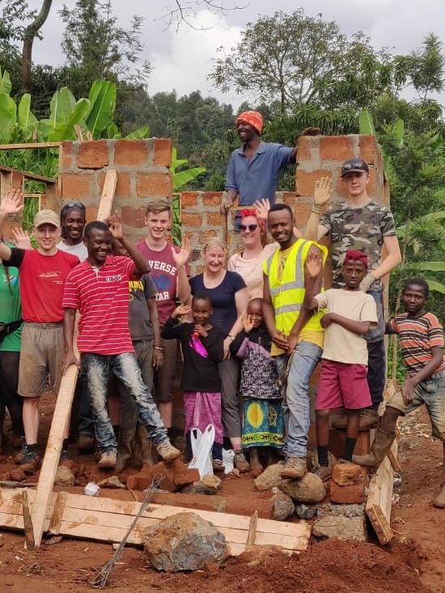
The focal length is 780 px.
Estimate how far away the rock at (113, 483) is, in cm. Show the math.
Edge pixels: (98, 484), (125, 485)
Physical span ≈ 18.4 cm
Apparent span = √((125 − 98)² + (485 − 484)²) = 27 px
Distance = focal length × physical span / apparent span = 780 × 18.4 / 27 = 531.6 cm
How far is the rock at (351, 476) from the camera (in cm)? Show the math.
Edge pixels: (330, 474), (367, 474)
Physical span ≈ 21.4 cm
Apparent span = 367 − 330 = 37 px
Distance = focal length × physical span / apparent span = 780 × 21.4 / 37 = 451.1 cm
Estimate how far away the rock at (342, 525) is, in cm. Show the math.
Edge pixels: (312, 526), (366, 528)
Physical span ≈ 31.2 cm
Apparent span = √((366 − 312)² + (528 − 526)²) = 54 px
Distance = focal length × physical span / apparent span = 780 × 31.2 / 54 = 450.7 cm
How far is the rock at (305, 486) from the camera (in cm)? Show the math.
Edge pixels: (278, 487), (326, 487)
Physical span ≈ 29.0 cm
Apparent span = 326 − 278 = 48 px
Distance = focal length × physical span / apparent span = 780 × 29.0 / 48 = 471.2 cm
